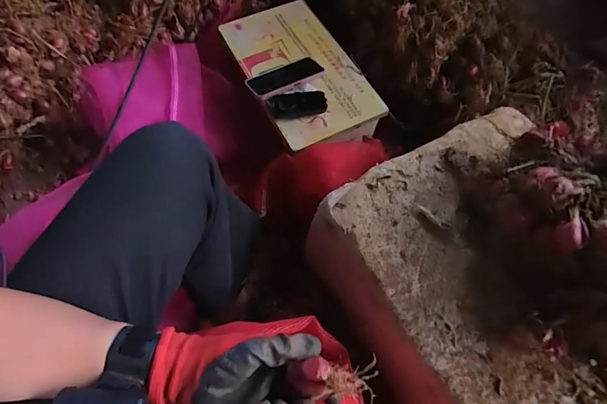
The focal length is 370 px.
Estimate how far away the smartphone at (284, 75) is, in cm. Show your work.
Edge pixels: (250, 90), (320, 65)
Real size across the line of sight ≈ 16.1 cm
Size in the image = sqrt((320 - 250)^2 + (90 - 65)^2) = 74 px
Depth = focal length * real size / size in the image = 370 * 16.1 / 74 = 80.5 cm
